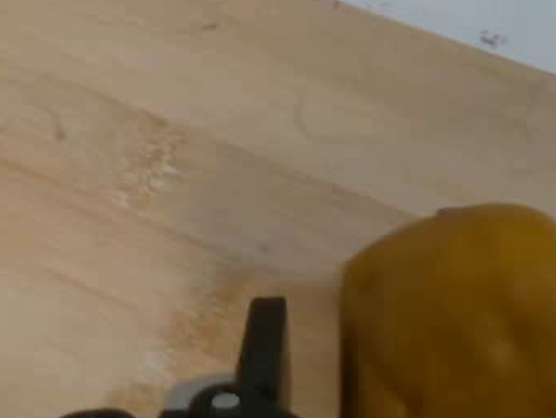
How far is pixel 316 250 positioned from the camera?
23.1 cm

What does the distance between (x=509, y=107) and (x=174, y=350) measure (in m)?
0.098

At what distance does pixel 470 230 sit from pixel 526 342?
2.4 centimetres

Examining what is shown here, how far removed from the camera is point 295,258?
23.2 cm

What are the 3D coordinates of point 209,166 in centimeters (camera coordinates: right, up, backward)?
(-1.7, 1.1, -24.1)

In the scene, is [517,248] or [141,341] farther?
[141,341]

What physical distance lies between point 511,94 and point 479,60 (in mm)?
12

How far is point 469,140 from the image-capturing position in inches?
9.16

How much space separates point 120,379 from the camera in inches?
9.08

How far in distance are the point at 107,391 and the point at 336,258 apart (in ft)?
0.199

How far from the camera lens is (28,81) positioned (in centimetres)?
25.4

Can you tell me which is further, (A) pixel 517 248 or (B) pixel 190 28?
(B) pixel 190 28

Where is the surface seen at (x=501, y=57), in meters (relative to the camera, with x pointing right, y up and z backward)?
(0.055, 0.037, -0.237)

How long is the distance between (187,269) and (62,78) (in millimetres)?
61

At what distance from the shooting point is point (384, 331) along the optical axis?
189 mm

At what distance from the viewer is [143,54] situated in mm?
252

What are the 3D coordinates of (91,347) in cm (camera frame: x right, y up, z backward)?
(-4.3, -3.2, -23.3)

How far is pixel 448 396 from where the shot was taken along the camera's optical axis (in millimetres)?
181

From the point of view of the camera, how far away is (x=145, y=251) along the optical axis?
0.238 meters

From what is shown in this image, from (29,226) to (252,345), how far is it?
10.7 centimetres
